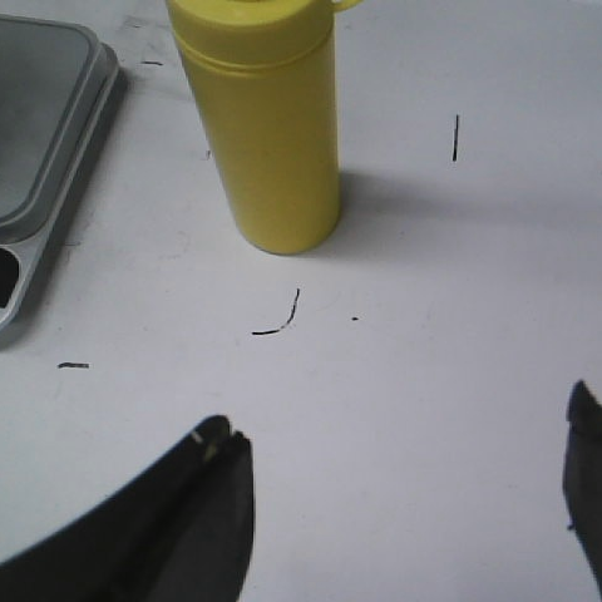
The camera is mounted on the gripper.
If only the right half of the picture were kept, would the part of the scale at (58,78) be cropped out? yes
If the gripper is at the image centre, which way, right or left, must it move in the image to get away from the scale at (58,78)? right
